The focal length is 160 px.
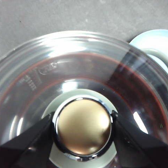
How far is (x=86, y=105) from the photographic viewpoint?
107mm

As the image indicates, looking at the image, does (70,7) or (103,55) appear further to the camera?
(70,7)

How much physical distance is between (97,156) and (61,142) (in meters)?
0.024

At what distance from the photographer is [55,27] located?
0.379m

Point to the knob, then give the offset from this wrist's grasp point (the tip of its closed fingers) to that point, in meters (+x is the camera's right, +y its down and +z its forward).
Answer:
(82,126), offset (0.000, 0.001, -0.029)

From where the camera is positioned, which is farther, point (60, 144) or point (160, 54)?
point (160, 54)

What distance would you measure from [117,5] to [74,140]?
0.400m

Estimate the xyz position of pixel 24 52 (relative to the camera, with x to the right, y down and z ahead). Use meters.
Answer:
(-0.062, -0.032, 0.164)

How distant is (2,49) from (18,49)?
0.222m

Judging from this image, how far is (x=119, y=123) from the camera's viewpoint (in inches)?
4.11

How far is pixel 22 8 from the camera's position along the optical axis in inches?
15.46

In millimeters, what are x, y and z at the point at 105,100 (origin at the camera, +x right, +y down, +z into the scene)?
(19, 14, 134)

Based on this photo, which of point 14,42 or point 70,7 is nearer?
point 14,42

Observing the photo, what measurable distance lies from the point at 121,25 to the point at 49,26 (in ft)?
0.565

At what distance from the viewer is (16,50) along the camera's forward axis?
16.4 cm

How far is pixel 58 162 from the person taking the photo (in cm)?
11.2

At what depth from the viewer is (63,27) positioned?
38.0cm

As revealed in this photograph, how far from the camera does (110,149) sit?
0.118 meters
